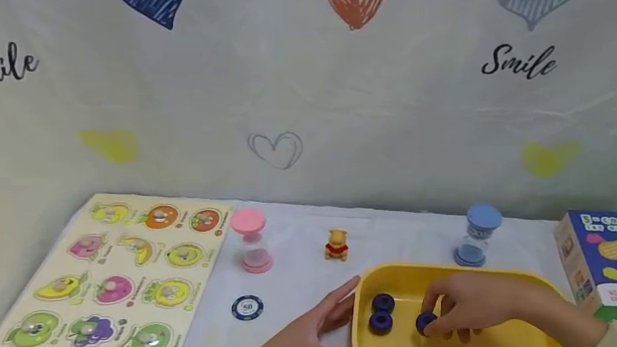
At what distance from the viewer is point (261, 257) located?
62.9 cm

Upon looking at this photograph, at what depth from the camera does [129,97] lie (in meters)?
0.645

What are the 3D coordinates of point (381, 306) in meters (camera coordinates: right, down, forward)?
(0.091, 0.183, 0.555)

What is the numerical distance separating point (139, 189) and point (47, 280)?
19.5cm

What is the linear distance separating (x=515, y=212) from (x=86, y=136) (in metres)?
0.635

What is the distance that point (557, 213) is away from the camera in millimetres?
697

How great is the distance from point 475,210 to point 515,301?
7.56 inches

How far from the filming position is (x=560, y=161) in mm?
640

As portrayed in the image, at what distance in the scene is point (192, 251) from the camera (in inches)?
26.00

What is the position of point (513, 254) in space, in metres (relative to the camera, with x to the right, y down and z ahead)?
(0.286, 0.124, 0.621)

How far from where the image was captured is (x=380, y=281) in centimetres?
55.3

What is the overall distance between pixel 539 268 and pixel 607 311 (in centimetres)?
10.7

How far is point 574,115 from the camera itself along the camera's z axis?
0.595 meters

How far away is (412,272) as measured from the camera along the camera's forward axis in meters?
0.560

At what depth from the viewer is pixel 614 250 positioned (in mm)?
559

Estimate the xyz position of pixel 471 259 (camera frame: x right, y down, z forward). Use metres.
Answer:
(0.226, 0.131, 0.618)

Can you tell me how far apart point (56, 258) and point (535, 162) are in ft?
2.238
